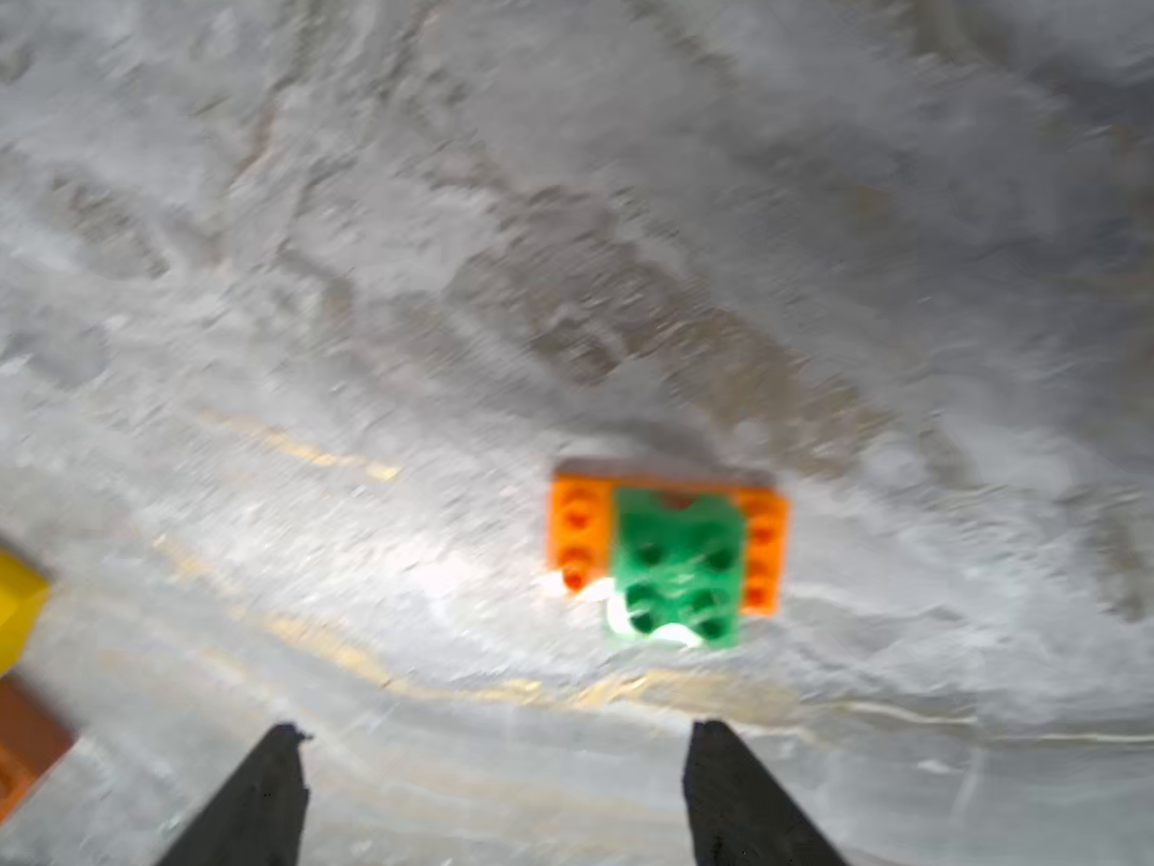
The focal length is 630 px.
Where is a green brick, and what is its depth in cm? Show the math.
Location: (682, 535)
Endpoints: (611, 561), (744, 573)
Size in the image = √((744 − 611)² + (573 − 561)²) = 134 px
Real size ≈ 3.1 cm
Depth = focal length × real size ÷ size in the image = 630 × 3.1 ÷ 134 = 14.6 cm
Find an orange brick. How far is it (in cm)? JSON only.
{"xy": [4, 740], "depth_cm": 19.3}
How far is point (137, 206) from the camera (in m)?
0.18
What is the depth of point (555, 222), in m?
0.17
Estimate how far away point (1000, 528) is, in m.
0.17
